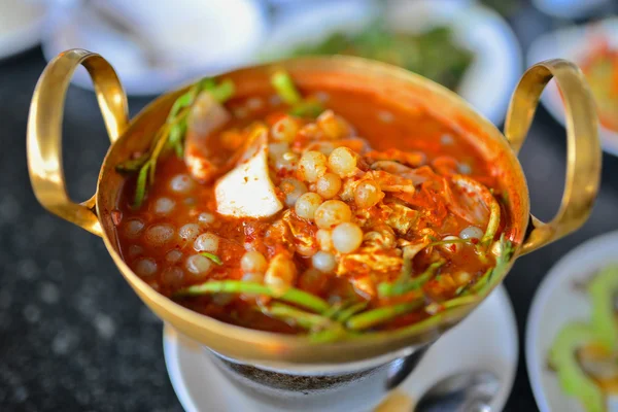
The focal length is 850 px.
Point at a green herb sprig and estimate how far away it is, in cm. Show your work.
Location: (172, 134)
Edges: (133, 207), (226, 79)
Apparent size = sqrt((226 - 133)^2 + (207 - 79)^2) = 158 px
Physical size ≈ 6.7 cm
Distance = focal length * physical size / apparent size = 850 * 6.7 / 158 = 36.0 cm
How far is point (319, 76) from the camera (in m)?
0.40
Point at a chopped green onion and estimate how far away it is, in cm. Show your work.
Location: (258, 288)
Edges: (179, 290), (328, 305)
Apparent size = sqrt((328 - 179)^2 + (305 - 290)^2) = 150 px
Physical size ≈ 5.2 cm
Distance = focal length * physical size / apparent size = 850 * 5.2 / 150 = 29.5 cm
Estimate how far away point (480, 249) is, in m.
0.33
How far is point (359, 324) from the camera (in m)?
0.29
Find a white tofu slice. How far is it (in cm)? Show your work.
Location: (248, 186)
Edges: (238, 216), (265, 135)
Apparent size = sqrt((265 - 238)^2 + (216 - 135)^2) = 85 px
Physical size ≈ 3.4 cm
Distance = focal length * physical size / apparent size = 850 * 3.4 / 85 = 34.0 cm
